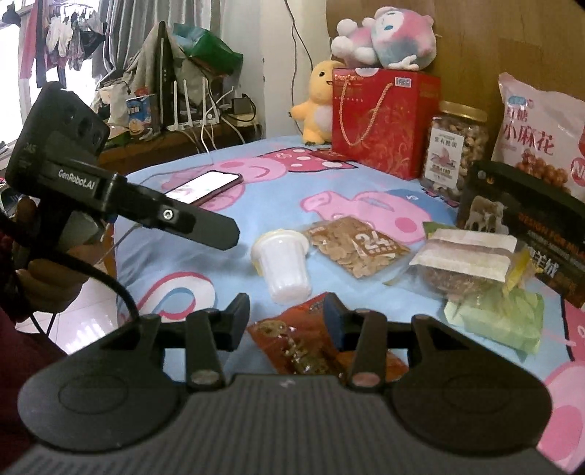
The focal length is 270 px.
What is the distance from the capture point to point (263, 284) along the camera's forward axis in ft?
0.719

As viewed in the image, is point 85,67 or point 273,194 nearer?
point 273,194

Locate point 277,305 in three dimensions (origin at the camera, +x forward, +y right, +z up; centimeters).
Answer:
(19.8, -0.5, -5.3)

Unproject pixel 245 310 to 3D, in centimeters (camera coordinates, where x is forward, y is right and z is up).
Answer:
(12.7, -1.9, -3.6)

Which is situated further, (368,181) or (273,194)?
(368,181)

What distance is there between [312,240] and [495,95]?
44.0 cm

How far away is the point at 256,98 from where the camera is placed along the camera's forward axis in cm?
82.5

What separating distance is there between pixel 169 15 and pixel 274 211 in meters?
2.114

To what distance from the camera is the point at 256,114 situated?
79.8cm

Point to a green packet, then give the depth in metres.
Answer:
[497,320], 0.137 metres

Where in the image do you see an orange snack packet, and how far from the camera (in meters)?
(304, 344), 0.164 meters

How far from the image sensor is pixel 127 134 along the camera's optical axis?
0.658 meters

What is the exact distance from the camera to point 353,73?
458 millimetres

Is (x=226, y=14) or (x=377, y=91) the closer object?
(x=377, y=91)

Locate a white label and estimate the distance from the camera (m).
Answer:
(464,263), 0.165 m

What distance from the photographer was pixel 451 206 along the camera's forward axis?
1.146ft

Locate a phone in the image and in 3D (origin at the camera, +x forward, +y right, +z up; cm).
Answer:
(203,186), at (40.1, -12.4, 7.2)

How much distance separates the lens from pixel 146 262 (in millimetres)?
250

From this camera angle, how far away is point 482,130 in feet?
1.065

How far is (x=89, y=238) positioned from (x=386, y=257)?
23.9 cm

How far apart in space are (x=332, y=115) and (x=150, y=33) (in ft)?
2.235
